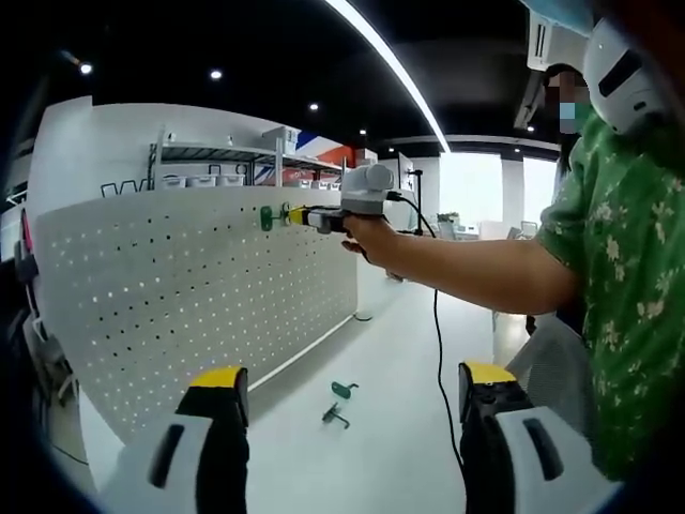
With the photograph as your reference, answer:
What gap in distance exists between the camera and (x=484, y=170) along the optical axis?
468.7 cm

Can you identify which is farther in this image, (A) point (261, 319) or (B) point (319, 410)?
(A) point (261, 319)

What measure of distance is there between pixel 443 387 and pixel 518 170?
6201 millimetres

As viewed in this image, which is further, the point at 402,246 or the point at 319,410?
the point at 319,410

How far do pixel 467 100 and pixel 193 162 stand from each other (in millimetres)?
4152

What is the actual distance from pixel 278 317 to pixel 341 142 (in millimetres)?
4971

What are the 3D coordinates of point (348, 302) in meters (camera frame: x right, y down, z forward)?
(-0.005, 0.118, 0.664)

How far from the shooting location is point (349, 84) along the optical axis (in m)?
2.558

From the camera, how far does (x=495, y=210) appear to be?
4691 mm

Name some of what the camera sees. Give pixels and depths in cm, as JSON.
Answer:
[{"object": "white desk", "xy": [375, 450], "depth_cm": 24.7}]

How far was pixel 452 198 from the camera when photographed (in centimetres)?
516.0

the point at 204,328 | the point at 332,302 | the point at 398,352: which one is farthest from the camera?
the point at 332,302

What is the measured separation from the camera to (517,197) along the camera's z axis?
4365 millimetres

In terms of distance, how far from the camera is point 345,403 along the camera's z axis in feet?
1.148

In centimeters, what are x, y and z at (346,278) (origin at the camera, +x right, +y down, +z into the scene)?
(-1.0, 4.6, 63.7)

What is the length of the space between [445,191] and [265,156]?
443.1cm

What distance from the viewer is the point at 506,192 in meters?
4.492

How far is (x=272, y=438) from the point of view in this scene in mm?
259
